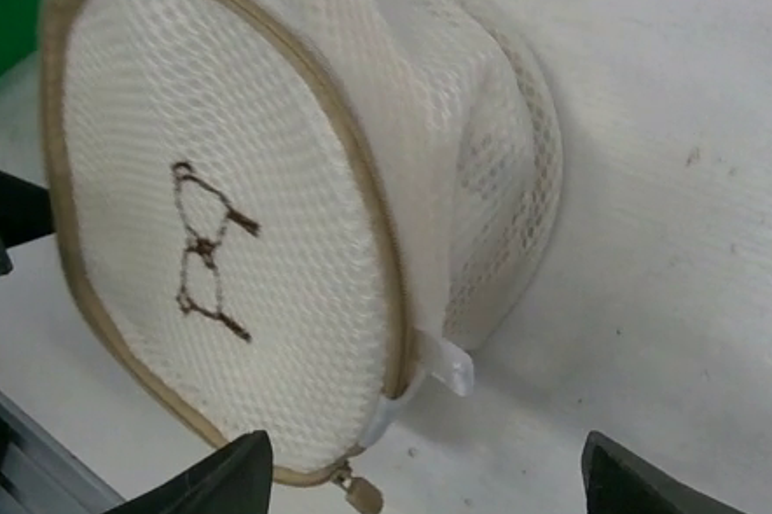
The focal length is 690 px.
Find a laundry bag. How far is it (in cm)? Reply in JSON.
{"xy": [259, 245], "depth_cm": 19.4}
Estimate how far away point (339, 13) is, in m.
0.185
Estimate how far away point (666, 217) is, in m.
0.249
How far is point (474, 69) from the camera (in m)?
0.204
